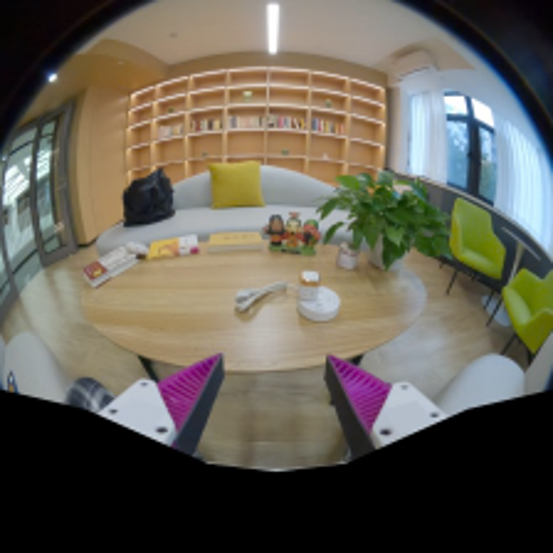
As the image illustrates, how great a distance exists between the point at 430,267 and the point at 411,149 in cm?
189.1

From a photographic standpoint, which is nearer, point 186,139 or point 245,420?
point 245,420

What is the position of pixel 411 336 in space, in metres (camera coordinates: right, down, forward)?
(0.767, 0.350, 1.024)

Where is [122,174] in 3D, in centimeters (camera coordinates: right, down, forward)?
(-227.8, -149.7, 227.5)

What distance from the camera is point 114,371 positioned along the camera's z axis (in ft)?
2.416

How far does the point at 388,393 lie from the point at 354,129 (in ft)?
11.248

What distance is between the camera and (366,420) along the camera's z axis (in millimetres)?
73

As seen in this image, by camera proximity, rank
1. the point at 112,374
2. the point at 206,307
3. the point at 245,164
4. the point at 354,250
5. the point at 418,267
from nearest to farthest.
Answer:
1. the point at 206,307
2. the point at 354,250
3. the point at 112,374
4. the point at 245,164
5. the point at 418,267

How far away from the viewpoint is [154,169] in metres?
2.472

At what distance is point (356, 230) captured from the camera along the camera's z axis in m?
0.621

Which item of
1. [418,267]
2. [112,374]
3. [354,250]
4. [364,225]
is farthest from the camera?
[418,267]

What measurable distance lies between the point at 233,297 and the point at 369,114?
343.1cm

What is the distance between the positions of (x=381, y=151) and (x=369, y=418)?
3386 mm

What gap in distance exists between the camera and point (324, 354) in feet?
1.281

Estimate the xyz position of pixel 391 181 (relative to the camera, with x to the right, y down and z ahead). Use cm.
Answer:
(34.9, -28.7, 54.5)

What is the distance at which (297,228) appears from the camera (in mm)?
747

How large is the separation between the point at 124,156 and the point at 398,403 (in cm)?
362.3

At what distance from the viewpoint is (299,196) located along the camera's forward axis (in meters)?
1.612

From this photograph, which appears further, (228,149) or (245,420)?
(228,149)

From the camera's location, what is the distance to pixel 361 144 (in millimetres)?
2581

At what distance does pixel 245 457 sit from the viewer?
529 mm

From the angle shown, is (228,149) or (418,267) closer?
(418,267)

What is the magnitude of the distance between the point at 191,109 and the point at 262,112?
39.43 inches
